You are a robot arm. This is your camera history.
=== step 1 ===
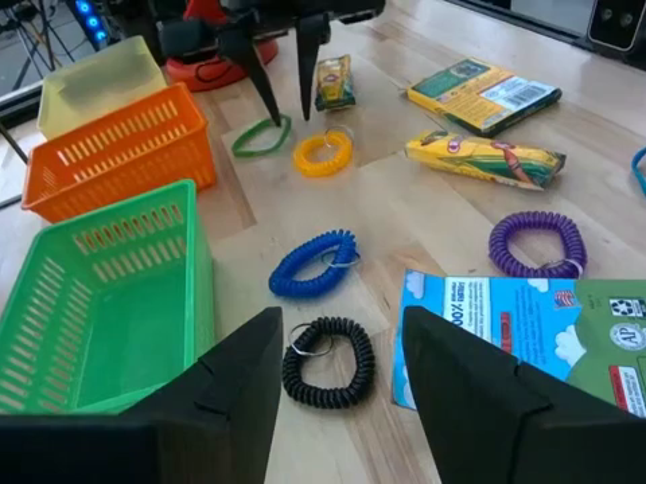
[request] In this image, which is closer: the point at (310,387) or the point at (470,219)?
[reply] the point at (310,387)
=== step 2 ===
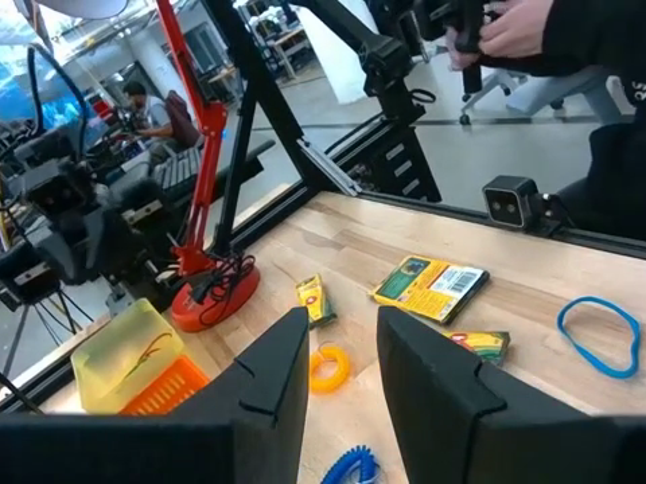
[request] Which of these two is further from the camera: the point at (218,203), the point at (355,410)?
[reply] the point at (218,203)
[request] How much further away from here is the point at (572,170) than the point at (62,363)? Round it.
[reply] 121 cm
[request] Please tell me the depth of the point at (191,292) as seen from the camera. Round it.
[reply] 59 cm
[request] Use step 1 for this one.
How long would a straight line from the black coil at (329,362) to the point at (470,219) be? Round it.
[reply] 13 cm
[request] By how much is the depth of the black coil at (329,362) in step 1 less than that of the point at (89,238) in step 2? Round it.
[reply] 19 cm
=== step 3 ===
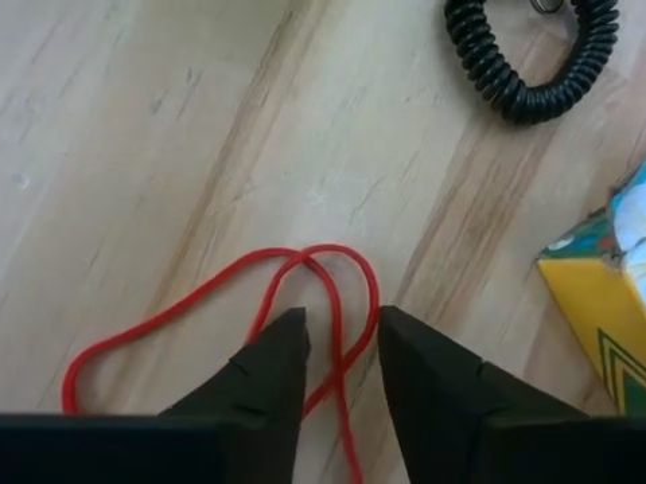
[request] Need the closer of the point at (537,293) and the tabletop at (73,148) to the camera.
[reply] the tabletop at (73,148)
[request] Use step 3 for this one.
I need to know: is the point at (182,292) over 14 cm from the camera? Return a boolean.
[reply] false
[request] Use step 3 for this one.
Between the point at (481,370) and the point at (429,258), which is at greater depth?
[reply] the point at (429,258)
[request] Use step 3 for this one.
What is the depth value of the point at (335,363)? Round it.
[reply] 11 cm
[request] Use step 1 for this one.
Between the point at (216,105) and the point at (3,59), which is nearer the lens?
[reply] the point at (216,105)
